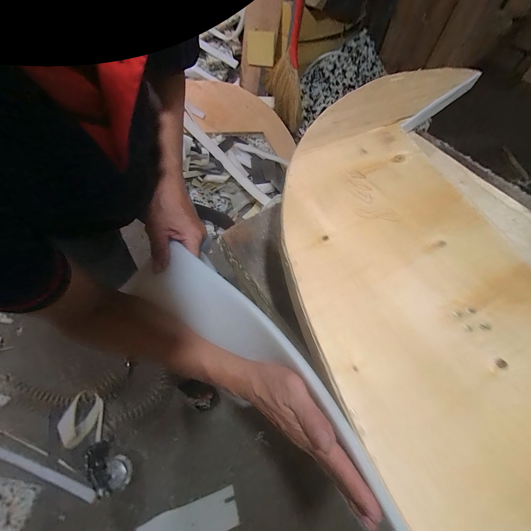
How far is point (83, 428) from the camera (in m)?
0.852
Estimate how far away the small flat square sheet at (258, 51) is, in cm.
138.8
